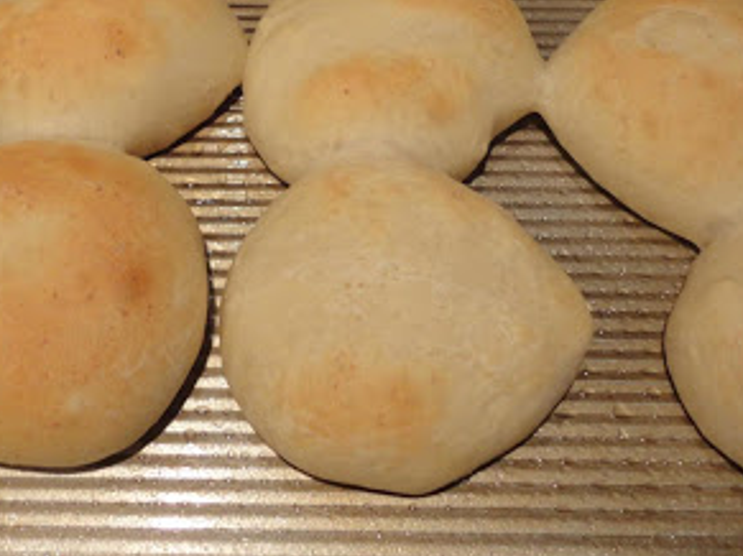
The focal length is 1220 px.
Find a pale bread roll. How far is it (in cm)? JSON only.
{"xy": [397, 327], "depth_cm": 34.1}
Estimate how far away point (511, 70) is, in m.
0.40
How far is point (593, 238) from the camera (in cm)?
39.3
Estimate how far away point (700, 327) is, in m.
0.35
